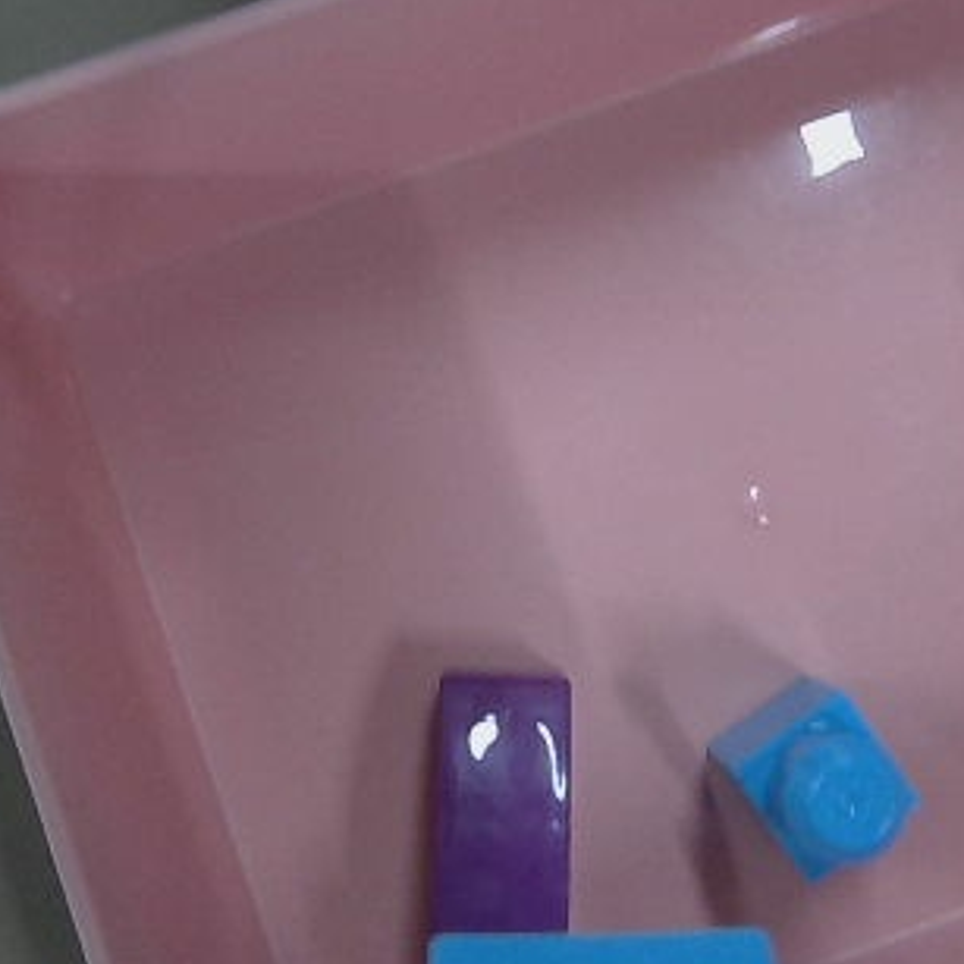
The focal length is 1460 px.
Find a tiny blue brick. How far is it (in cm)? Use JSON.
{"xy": [811, 767], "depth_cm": 31.5}
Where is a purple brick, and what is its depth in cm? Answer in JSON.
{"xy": [503, 723], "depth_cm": 35.0}
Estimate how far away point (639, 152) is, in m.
0.382
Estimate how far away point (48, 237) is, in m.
0.340
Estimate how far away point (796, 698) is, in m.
0.354
